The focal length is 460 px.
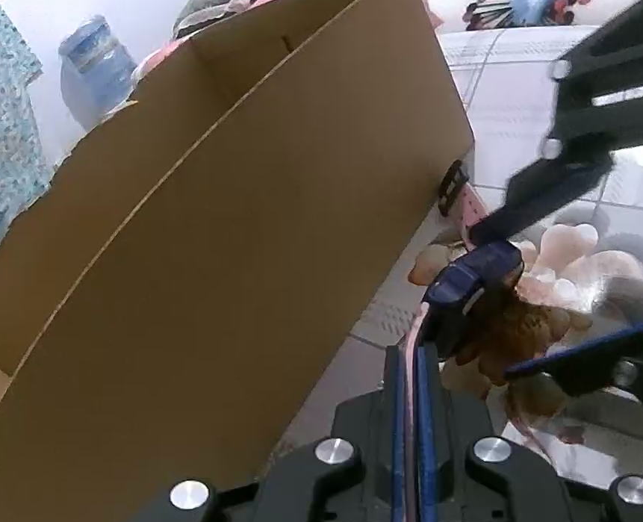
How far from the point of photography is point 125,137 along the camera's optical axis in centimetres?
31.8

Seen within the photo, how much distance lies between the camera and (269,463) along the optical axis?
7.26 inches

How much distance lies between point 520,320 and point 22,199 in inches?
84.09

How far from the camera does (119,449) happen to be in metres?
0.135

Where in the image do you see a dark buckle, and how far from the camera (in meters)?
(452,190), 0.227 meters

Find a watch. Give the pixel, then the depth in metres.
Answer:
[468, 283], 0.134 metres

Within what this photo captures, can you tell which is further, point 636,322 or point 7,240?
point 7,240

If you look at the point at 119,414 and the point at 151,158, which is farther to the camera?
the point at 151,158

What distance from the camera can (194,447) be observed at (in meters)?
0.157

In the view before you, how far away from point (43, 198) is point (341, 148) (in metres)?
0.235

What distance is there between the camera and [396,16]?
180 millimetres

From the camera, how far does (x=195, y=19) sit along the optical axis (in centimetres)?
82.7

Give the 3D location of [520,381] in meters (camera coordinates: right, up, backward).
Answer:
(0.070, -0.044, -0.151)

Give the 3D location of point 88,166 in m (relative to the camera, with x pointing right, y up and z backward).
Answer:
(-0.174, 0.067, -0.303)

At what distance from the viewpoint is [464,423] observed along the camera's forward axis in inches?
3.49

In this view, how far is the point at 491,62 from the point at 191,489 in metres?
0.292

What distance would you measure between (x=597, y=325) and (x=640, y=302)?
0.065ft

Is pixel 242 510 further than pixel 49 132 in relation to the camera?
No

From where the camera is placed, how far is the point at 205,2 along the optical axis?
0.812 m
